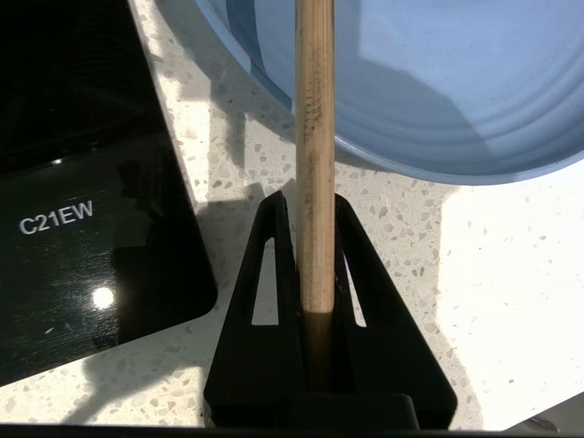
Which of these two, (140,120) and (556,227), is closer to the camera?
(140,120)

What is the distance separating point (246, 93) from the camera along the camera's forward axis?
0.435 ft

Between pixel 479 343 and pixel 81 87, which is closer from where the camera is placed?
pixel 81 87

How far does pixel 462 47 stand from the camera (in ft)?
0.47

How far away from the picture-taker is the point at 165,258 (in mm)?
122

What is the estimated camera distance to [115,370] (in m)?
0.13

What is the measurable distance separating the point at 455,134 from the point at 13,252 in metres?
0.15

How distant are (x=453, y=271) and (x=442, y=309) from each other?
16 millimetres

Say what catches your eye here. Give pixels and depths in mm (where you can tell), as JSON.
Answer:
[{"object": "plate", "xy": [454, 91], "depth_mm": 143}, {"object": "black cooktop", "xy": [27, 213], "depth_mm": 111}, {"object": "wooden chopstick", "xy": [315, 151]}]

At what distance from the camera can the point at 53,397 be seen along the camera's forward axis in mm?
122

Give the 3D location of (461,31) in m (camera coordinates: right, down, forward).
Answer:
(0.059, -0.066, 0.144)

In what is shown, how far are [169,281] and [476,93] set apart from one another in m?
0.12

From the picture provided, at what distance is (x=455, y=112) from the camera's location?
0.14 metres

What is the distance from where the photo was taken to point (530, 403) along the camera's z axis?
0.17 metres

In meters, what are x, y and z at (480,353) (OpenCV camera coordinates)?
(0.077, 0.055, 0.165)

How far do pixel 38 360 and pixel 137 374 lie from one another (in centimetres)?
3.1

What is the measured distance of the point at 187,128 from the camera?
0.421 feet
